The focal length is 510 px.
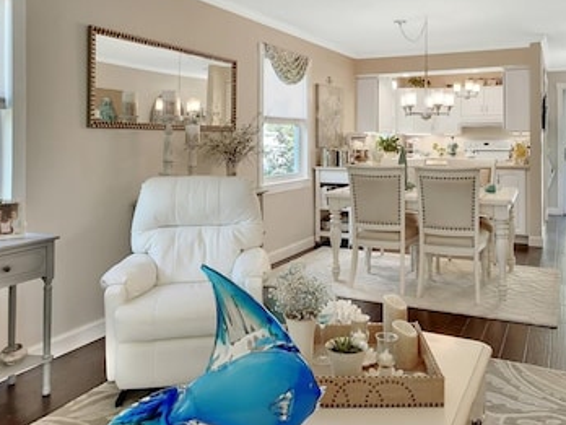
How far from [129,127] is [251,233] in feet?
4.08

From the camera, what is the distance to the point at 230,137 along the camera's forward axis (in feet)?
14.4

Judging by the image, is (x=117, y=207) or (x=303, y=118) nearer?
(x=117, y=207)

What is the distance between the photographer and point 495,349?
118 inches

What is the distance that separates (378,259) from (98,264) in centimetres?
297

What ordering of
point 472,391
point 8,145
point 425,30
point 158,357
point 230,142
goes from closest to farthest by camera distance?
point 472,391, point 158,357, point 8,145, point 230,142, point 425,30

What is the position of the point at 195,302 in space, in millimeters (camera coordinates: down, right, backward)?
(425, -404, -2495)

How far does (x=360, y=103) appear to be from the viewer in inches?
279

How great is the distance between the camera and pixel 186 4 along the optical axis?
408cm

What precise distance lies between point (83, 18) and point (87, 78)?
37cm

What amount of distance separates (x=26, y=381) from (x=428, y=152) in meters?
6.21

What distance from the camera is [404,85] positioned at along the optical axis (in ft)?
24.5

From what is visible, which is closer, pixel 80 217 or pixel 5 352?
pixel 5 352

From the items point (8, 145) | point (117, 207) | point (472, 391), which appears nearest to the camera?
point (472, 391)

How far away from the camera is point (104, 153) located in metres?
3.50

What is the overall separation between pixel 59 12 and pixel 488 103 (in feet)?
18.6

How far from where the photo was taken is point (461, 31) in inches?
212

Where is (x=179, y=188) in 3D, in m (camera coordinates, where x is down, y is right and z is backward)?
(-0.15, -0.61, -3.15)

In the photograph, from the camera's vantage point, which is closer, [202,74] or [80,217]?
[80,217]

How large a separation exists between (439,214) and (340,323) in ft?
7.73

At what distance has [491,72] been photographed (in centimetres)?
707

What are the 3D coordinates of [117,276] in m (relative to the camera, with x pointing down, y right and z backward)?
(0.31, -0.80, -2.63)

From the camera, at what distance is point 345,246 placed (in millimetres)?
6168
